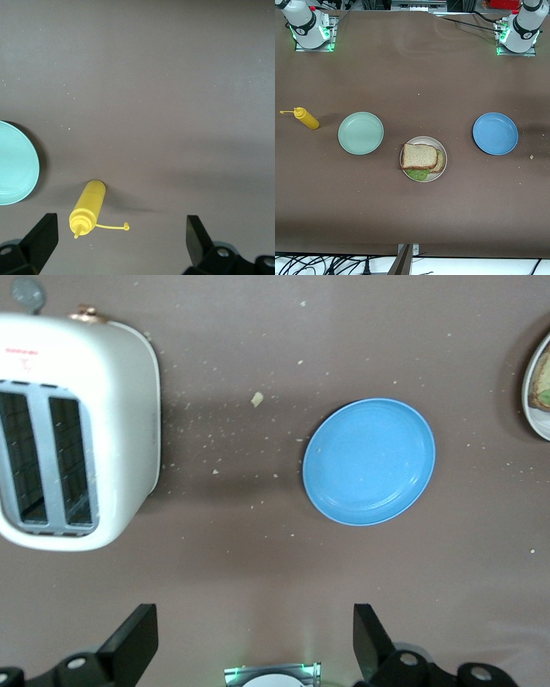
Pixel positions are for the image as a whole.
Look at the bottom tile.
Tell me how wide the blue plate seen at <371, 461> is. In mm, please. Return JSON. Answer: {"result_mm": 199}
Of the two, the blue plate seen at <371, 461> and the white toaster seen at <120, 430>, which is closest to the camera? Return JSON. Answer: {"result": "white toaster"}
